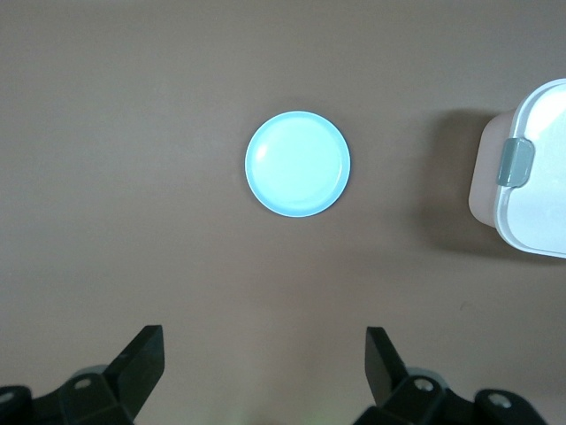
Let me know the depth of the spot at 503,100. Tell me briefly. Close to 599 mm.
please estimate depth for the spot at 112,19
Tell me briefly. Looks like 603 mm.
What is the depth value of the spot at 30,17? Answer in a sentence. The spot at 30,17 sits about 607 mm away.
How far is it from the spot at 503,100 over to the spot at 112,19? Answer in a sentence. I'd say 706 mm.
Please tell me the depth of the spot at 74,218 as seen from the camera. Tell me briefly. Roughly 652 mm.
